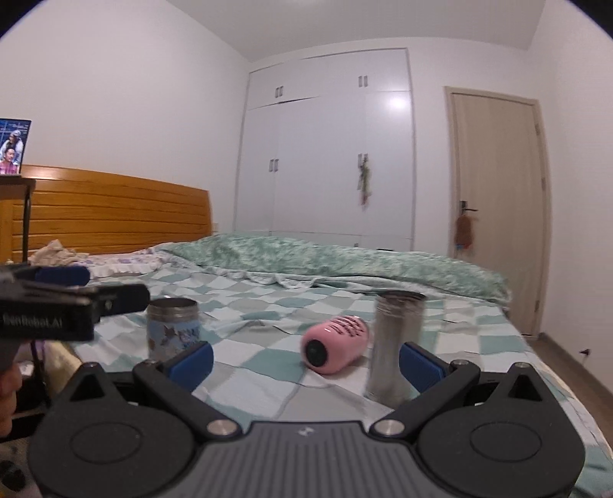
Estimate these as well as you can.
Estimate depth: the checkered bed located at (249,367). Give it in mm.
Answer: 424 mm
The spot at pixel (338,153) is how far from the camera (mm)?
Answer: 2295 mm
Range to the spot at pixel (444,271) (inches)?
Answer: 40.9 in
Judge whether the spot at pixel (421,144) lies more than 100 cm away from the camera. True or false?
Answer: true
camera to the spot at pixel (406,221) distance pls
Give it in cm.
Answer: 212.8 cm
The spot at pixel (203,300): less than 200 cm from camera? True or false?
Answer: true
